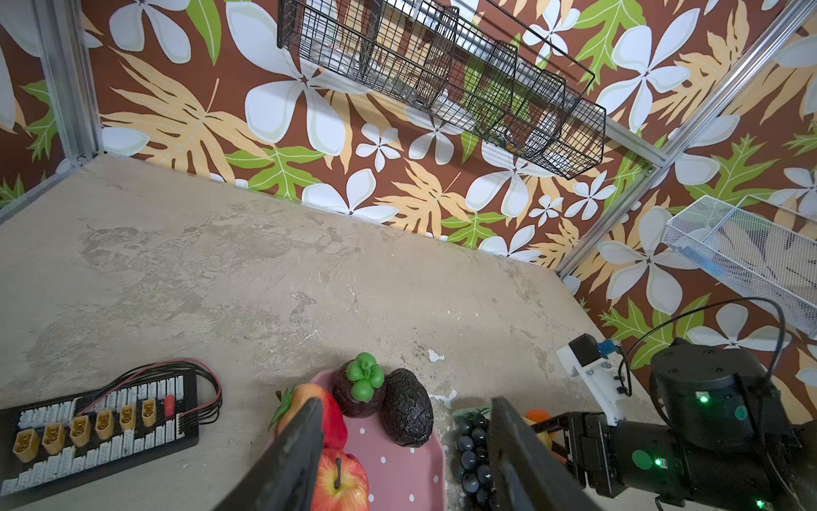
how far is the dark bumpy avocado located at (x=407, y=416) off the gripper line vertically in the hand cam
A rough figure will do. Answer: down 20 cm
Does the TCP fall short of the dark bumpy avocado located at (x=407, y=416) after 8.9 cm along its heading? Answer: yes
